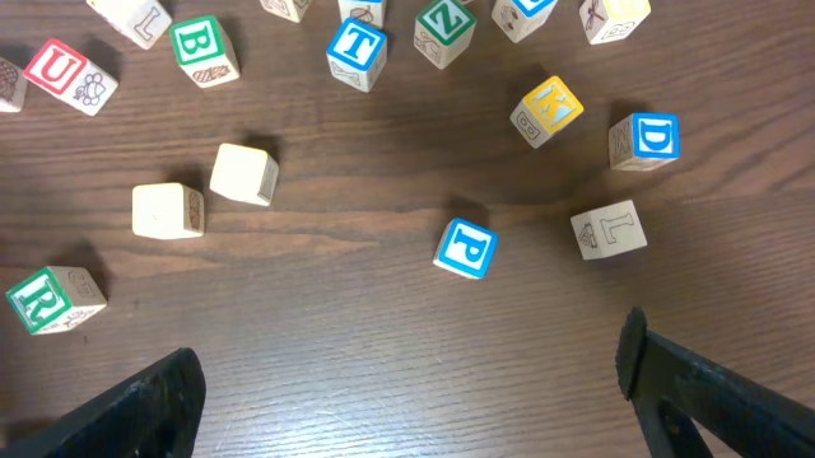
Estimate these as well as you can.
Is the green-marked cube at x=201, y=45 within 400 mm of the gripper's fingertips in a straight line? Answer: Yes.
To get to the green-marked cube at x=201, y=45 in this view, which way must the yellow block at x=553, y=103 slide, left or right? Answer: Left.
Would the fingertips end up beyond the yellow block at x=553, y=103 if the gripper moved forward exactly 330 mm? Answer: Yes.
